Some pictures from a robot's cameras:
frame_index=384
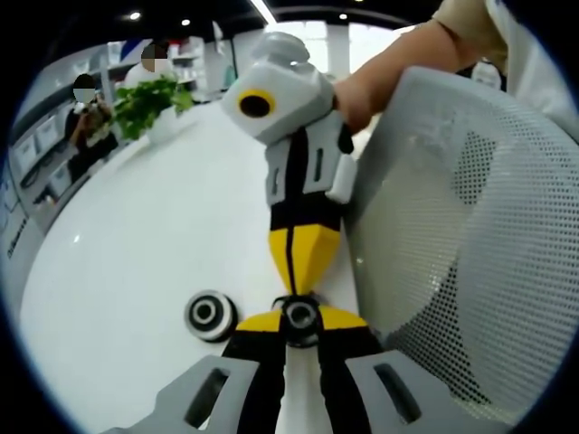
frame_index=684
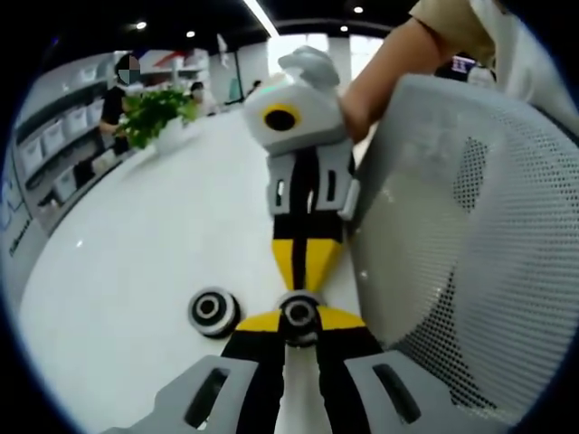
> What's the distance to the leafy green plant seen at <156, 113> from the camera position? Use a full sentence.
Along the camera's viewing axis, the leafy green plant seen at <156, 113> is 46.1 cm out.
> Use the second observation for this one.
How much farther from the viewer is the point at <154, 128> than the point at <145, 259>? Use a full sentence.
Relative to the point at <145, 259>, the point at <154, 128> is further back by 29.6 cm.
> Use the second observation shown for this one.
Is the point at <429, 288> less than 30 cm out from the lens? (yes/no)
yes
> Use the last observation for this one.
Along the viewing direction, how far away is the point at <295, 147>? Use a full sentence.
From the look of it, the point at <295, 147> is 15.9 cm from the camera.
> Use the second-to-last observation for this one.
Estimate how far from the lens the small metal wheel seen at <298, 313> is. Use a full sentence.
The distance from the camera to the small metal wheel seen at <298, 313> is 12.5 cm.
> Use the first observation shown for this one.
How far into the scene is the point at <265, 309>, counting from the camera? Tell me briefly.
The point at <265, 309> is at a depth of 14.4 cm.
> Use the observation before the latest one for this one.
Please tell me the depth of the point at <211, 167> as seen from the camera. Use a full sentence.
The point at <211, 167> has a depth from the camera of 32.8 cm.
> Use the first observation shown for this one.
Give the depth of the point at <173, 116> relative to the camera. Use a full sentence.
The camera is separated from the point at <173, 116> by 53.9 cm.
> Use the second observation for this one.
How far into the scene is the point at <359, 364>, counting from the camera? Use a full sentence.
The point at <359, 364> has a depth from the camera of 5.2 cm.
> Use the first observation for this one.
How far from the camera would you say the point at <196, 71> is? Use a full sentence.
Relative to the camera, the point at <196, 71> sits at a depth of 247.0 cm.
